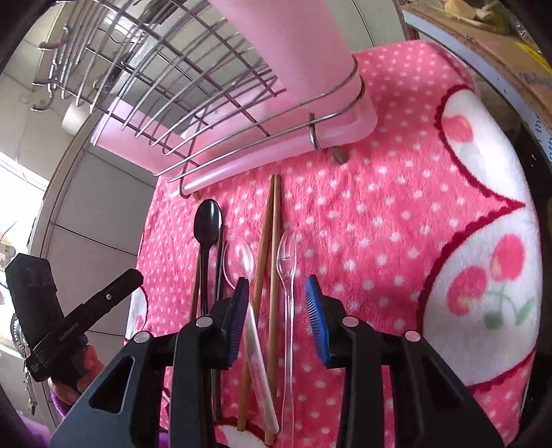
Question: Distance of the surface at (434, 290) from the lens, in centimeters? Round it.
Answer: 10 cm

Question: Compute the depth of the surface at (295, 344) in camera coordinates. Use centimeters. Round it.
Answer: 14 cm

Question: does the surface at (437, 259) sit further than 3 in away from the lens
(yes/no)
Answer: yes

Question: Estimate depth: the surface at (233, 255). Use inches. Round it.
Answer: 8 in

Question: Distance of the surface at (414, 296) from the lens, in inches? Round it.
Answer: 4 in

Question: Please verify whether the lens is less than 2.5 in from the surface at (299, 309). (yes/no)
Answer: no

